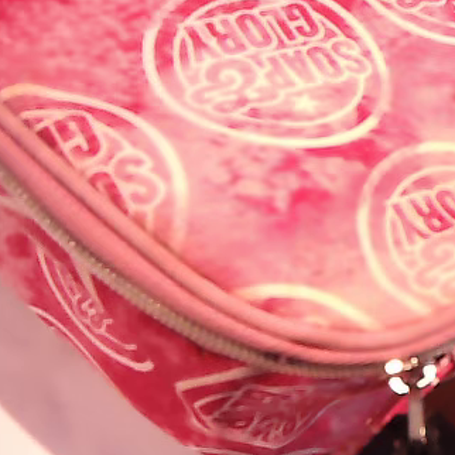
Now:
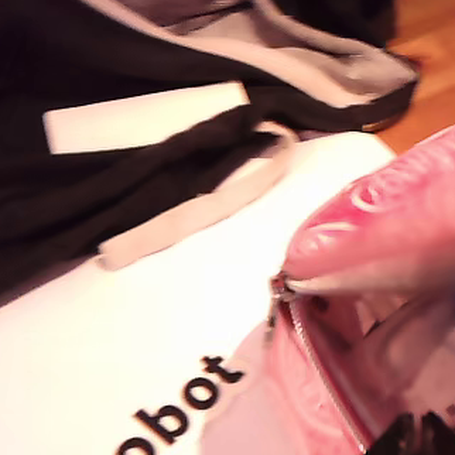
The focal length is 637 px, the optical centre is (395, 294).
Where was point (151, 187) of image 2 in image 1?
out of view
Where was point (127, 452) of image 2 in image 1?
out of view
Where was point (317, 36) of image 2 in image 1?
out of view
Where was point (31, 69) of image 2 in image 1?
out of view
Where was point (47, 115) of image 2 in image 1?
out of view
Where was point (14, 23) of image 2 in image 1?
out of view
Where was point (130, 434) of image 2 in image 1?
out of view
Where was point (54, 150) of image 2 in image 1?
out of view
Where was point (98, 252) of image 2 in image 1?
out of view
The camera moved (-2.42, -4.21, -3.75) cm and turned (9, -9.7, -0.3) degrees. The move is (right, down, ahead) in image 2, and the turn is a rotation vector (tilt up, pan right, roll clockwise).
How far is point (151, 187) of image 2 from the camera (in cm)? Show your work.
Same point in image 1: out of view, so can't triangulate
Depth ≈ 30.3 cm
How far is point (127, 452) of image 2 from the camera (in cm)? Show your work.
Same point in image 1: out of view, so can't triangulate
Depth ≈ 25.8 cm
